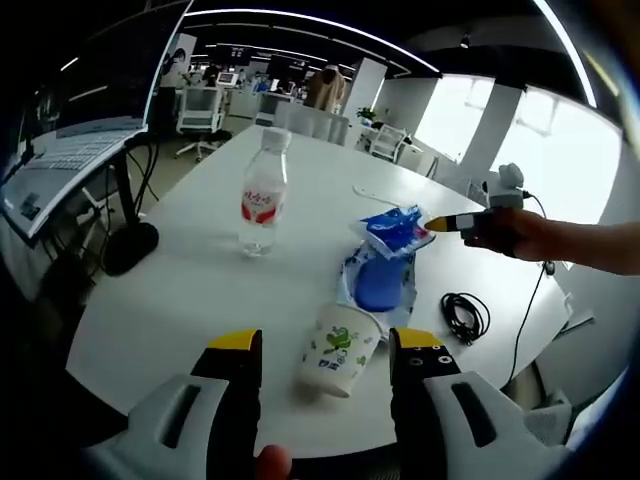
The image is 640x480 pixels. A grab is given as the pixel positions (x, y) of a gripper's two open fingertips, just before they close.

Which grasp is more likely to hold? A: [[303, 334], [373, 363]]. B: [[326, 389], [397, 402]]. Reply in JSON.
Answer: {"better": "A", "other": "finger_hits_object"}

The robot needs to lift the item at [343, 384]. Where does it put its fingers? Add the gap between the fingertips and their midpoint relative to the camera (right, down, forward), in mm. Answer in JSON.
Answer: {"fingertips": [[298, 336], [373, 370]], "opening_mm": 84, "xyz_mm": [10, 113, 183]}

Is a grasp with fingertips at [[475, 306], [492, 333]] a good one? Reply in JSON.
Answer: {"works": false, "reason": "finger_hits_object"}

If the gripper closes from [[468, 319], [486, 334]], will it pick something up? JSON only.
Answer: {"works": true}

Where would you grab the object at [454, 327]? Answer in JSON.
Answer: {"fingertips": [[468, 319], [483, 341]]}

